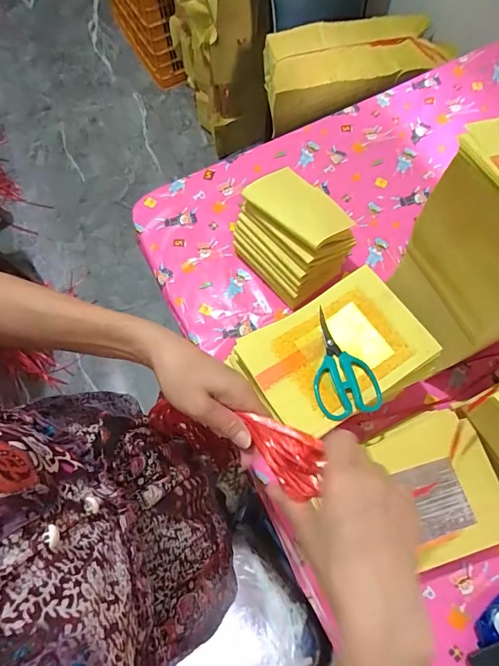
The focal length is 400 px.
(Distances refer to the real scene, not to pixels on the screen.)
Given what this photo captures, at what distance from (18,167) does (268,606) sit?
186.1cm

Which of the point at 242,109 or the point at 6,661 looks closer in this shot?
the point at 6,661

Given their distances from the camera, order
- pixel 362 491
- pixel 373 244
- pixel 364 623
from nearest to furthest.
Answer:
pixel 364 623 → pixel 362 491 → pixel 373 244

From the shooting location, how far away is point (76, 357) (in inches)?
58.14

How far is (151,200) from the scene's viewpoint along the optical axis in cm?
76.6

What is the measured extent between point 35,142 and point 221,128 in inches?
31.89

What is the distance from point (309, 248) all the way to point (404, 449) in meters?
0.315

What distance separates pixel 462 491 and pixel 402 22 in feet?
3.774

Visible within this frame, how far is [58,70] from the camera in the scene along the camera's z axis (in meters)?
1.921

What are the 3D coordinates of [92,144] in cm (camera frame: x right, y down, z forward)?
(-66.6, -79.9, 174.8)

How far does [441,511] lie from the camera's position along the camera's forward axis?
53.0 centimetres

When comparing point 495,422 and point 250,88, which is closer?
point 495,422

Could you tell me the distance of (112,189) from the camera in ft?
5.622

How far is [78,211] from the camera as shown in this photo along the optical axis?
5.515 ft

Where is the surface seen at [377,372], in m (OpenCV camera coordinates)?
(0.172, 0.054, 0.538)

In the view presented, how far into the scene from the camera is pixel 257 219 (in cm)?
63.6

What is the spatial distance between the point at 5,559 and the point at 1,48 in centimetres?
241.3

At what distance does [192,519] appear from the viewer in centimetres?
46.5

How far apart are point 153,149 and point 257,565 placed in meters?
1.630

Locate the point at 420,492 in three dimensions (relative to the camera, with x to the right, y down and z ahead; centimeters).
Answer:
(23.3, 21.7, 54.3)

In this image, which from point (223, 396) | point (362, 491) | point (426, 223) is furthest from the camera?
point (426, 223)

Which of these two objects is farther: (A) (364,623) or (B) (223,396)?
(B) (223,396)

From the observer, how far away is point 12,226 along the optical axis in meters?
1.635
